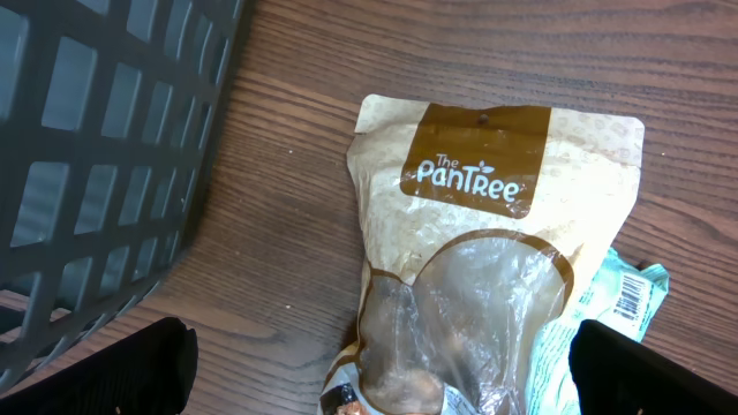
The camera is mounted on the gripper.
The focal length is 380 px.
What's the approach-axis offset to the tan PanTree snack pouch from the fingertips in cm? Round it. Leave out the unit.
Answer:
11
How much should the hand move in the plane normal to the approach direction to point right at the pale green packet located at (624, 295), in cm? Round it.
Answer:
right 15 / down 7
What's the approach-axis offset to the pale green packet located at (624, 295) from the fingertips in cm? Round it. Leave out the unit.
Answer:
10
